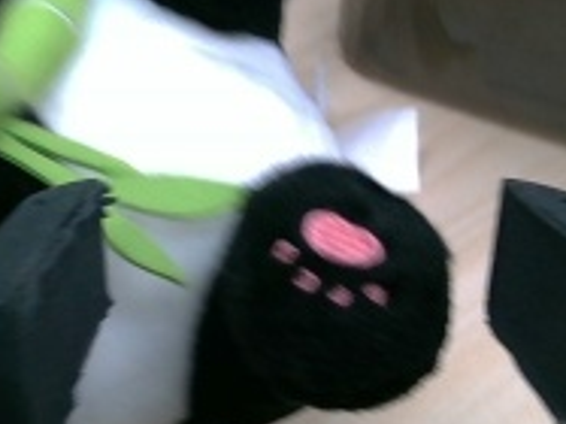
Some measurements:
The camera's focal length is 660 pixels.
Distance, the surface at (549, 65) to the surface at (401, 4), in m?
I'd say 0.065 meters.
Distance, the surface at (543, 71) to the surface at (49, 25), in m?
I'd say 0.207 meters.
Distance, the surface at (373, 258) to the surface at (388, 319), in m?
I'd say 0.011 meters.
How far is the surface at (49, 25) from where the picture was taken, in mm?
Roughly 150 millimeters.
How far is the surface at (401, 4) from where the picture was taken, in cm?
I'd estimate 27.8 centimeters.
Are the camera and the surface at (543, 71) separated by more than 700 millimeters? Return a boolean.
False
